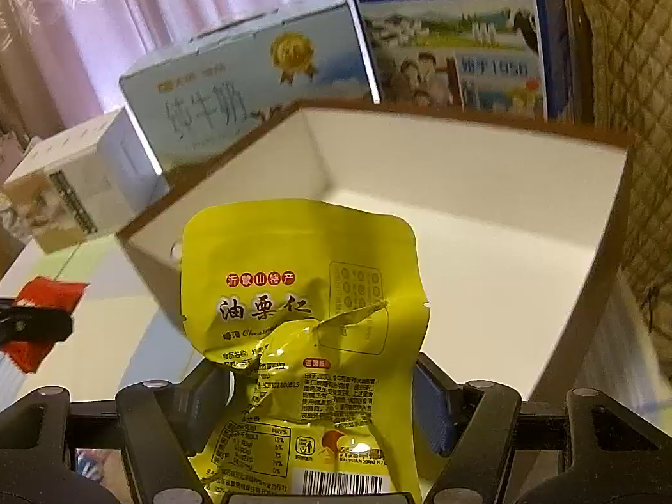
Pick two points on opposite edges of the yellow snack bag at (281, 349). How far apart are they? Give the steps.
Physical span ≈ 6.0 cm
Edges: (194, 347), (417, 353)
Span in the image = √((417 − 194)² + (353 − 347)²) = 223 px
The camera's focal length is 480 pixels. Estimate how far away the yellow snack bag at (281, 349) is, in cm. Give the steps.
Depth = focal length × physical span / span in the image = 480 × 6.0 / 223 = 12.9 cm
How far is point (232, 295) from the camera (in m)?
0.123
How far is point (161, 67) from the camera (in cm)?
48.8
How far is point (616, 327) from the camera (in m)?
0.307
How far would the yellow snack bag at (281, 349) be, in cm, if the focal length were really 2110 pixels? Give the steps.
Depth = focal length × physical span / span in the image = 2110 × 6.0 / 223 = 56.8 cm
